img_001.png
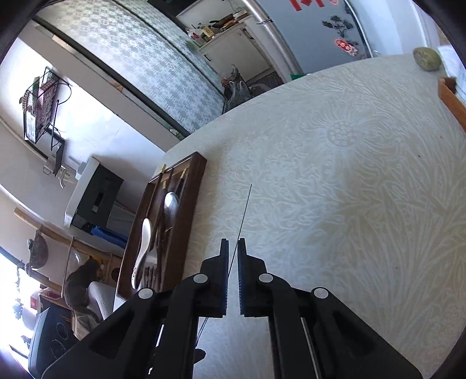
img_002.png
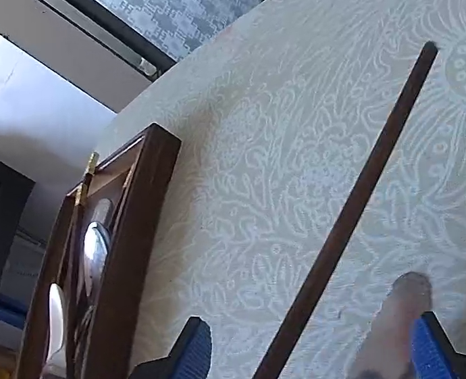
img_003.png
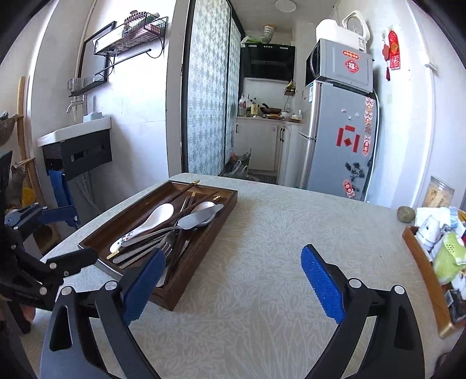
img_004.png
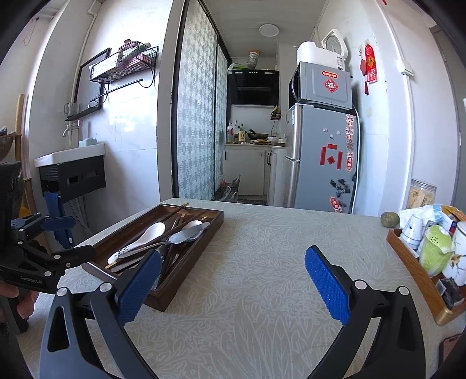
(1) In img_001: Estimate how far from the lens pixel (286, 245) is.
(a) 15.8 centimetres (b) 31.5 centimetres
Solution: a
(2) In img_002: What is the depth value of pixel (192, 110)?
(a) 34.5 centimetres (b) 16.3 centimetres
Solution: a
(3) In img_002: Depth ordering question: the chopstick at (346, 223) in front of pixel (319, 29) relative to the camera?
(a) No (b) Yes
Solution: b
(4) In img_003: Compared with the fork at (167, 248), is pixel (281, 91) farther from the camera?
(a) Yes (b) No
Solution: a
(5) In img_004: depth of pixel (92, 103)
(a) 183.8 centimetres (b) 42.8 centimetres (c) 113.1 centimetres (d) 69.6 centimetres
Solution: d
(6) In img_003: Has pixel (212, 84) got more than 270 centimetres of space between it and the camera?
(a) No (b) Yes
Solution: a
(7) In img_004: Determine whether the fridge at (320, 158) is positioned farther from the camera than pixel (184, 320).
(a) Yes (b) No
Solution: a
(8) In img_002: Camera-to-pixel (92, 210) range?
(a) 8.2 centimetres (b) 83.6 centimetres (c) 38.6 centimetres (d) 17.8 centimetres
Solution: c
